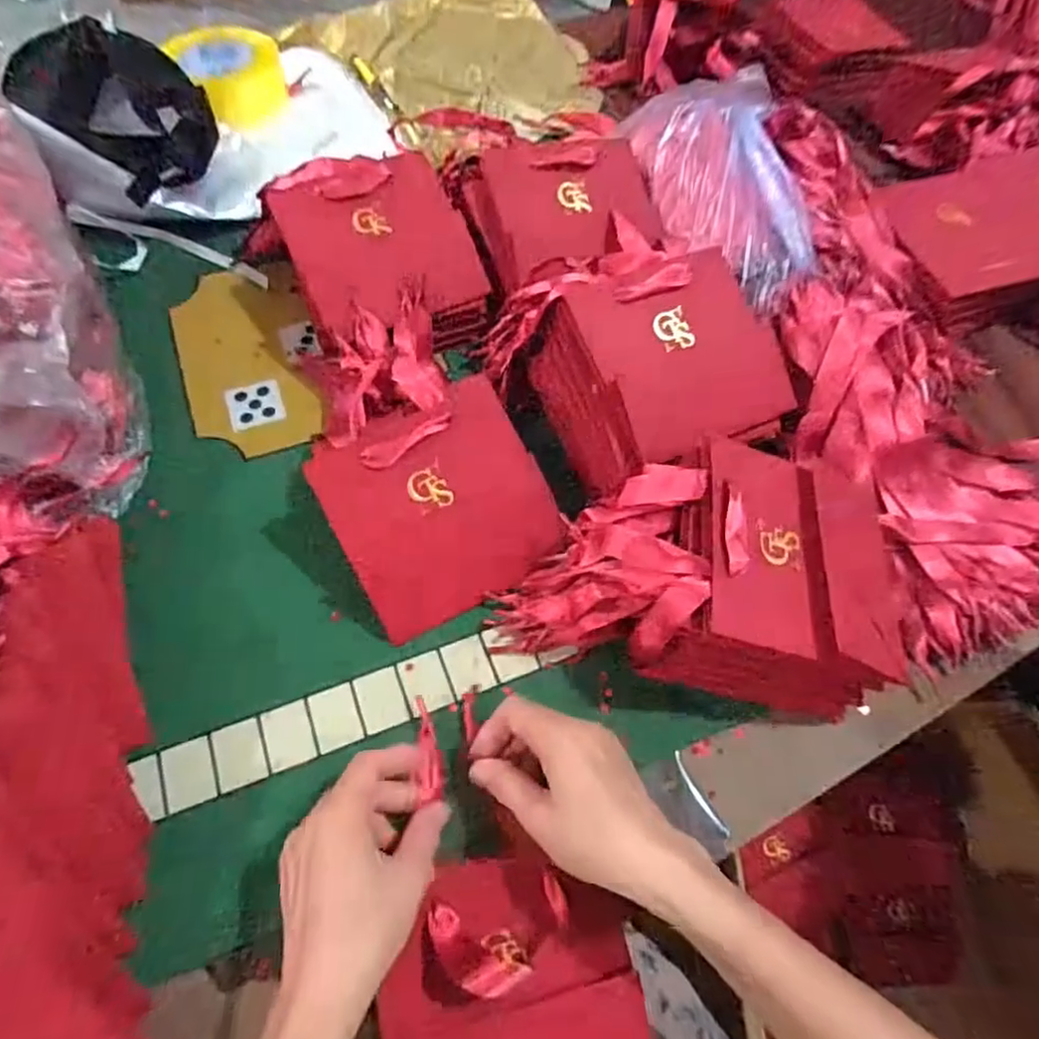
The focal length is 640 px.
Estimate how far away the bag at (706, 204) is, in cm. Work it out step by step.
Edge pixels: (690, 81), (760, 313)
Actual span ≈ 21.1 cm
Span in pixels = √((760 - 690)² + (313 - 81)²) = 242 px
Distance from the camera = focal length · actual span / span in pixels = 640 · 21.1 / 242 = 55.8 cm
